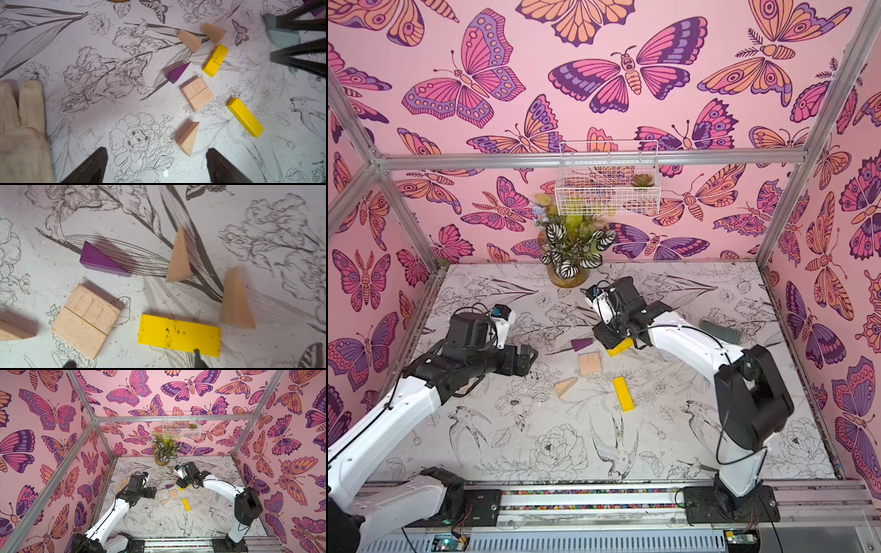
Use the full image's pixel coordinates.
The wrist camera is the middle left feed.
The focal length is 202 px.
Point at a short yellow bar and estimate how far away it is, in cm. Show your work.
Position in the image: (180, 335)
Opposite edges: (139, 328), (220, 342)
Size in the image = sqrt((220 - 139)**2 + (342 - 328)**2) = 82 px
Physical size ~ 9.1 cm
Depth = focal length * physical size / size in the image = 202 * 9.1 / 82 = 22.4 cm
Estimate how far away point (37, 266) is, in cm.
26.1
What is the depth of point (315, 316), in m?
0.24
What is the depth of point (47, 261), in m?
0.26
